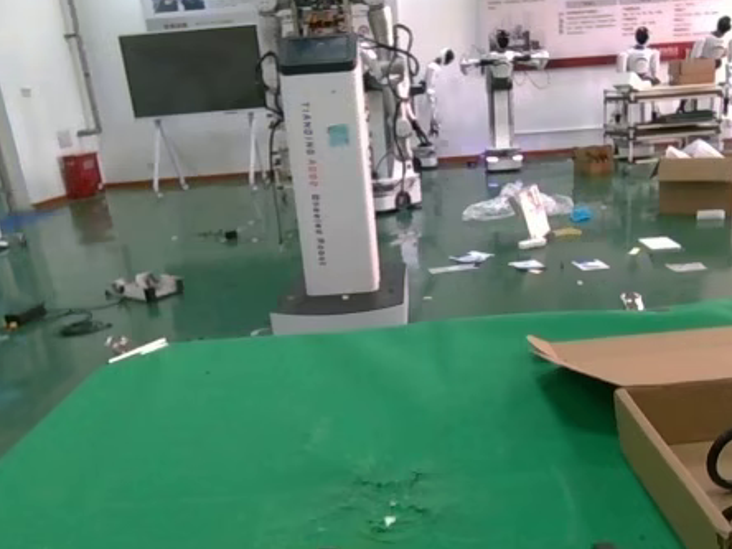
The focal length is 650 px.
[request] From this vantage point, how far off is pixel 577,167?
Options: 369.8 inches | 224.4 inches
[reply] 224.4 inches
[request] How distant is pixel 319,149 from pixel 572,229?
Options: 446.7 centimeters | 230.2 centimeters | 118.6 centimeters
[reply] 230.2 centimeters
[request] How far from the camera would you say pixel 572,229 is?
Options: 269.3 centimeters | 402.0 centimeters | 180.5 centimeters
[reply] 402.0 centimeters
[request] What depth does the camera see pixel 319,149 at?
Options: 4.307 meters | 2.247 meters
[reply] 2.247 meters
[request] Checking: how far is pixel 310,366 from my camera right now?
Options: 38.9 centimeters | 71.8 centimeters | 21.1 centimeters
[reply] 71.8 centimeters
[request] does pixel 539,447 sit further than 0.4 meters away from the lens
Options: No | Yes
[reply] Yes
